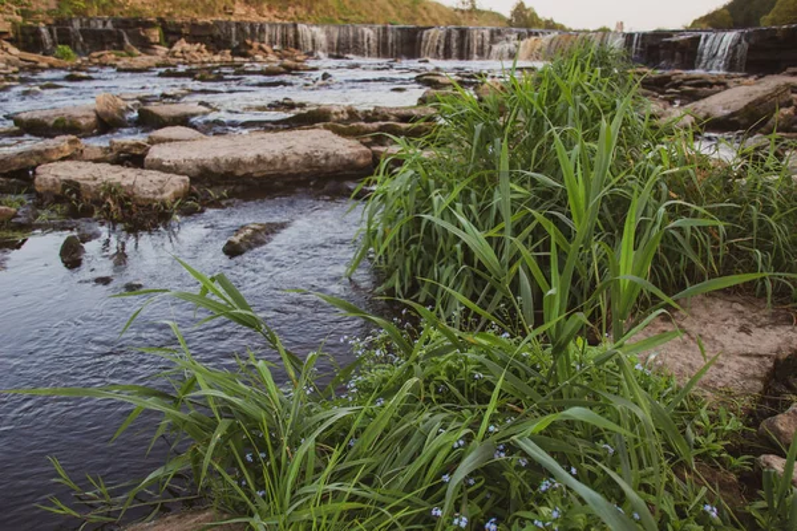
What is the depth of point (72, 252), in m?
3.895
